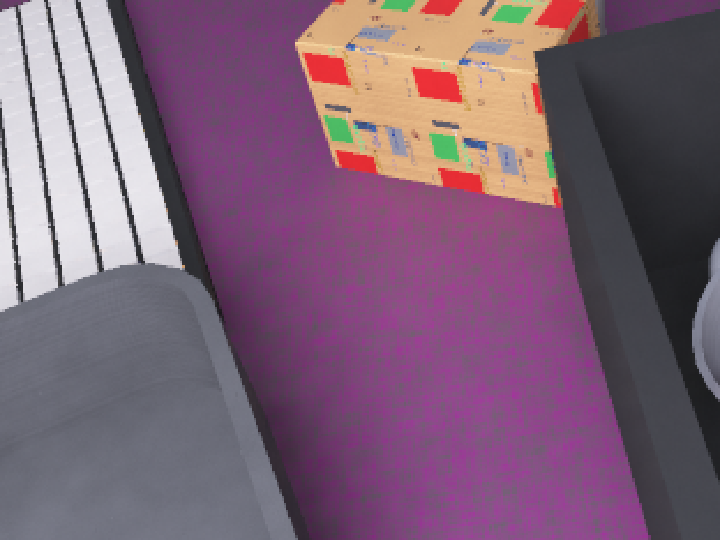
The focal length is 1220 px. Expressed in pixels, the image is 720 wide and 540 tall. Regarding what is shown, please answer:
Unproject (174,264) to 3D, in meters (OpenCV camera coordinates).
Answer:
(-0.086, -0.003, 0.582)

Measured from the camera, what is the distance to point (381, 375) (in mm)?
523

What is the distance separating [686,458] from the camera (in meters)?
0.31

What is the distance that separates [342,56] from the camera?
0.57 m

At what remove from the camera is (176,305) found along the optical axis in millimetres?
502

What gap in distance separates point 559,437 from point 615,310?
13.4 centimetres

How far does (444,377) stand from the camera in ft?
1.68

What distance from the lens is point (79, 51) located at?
74.9 cm

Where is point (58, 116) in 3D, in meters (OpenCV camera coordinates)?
(-0.169, -0.087, 0.703)

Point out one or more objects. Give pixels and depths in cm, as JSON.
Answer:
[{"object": "keyboard", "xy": [45, 158], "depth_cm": 67.4}, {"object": "box", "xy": [444, 79], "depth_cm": 54.6}]

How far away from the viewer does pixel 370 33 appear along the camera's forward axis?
0.57 meters

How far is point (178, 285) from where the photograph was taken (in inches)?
19.22
